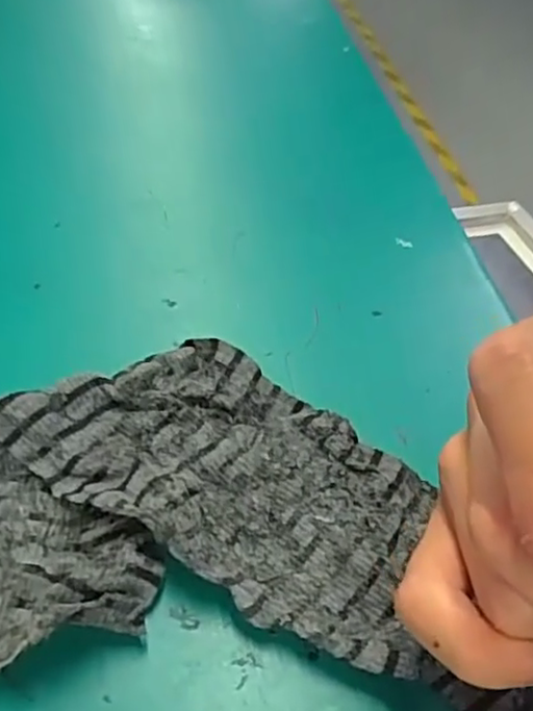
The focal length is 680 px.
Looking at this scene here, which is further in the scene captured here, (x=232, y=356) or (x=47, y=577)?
(x=232, y=356)

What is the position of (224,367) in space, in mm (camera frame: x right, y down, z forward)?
(-16, 5, 267)

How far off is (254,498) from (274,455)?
1.8 centimetres

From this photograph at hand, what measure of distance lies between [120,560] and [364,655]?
80mm

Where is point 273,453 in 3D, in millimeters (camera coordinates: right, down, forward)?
(2, 36, 249)

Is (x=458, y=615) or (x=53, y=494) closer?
(x=458, y=615)

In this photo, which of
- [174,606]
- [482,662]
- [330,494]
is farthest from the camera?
[330,494]

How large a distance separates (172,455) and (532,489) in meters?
0.15

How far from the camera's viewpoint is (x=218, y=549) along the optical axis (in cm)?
22.7

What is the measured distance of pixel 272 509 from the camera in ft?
0.77

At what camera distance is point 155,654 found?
0.21 metres

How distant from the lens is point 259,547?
229 millimetres

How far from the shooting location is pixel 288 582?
22.0 centimetres

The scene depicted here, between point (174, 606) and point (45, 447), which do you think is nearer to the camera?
point (174, 606)

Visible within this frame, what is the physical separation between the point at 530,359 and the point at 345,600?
4.84 inches

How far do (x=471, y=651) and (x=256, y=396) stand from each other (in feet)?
0.47

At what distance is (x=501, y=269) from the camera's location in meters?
1.02

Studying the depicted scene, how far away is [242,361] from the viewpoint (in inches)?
10.58

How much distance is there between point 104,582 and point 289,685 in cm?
6.4

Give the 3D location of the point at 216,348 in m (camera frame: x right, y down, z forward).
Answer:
(-0.020, -0.003, 0.271)

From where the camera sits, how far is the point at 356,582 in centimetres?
21.9

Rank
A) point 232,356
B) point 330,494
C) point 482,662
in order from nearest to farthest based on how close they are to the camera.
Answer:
point 482,662, point 330,494, point 232,356

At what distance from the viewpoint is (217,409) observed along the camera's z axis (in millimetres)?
262
